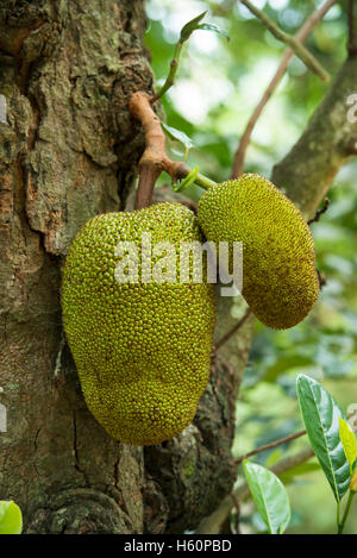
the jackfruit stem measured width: 1.3in.
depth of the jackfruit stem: 44.4in.
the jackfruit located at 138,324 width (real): 7.0in.
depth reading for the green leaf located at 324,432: 39.5in.
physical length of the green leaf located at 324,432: 5.7in.
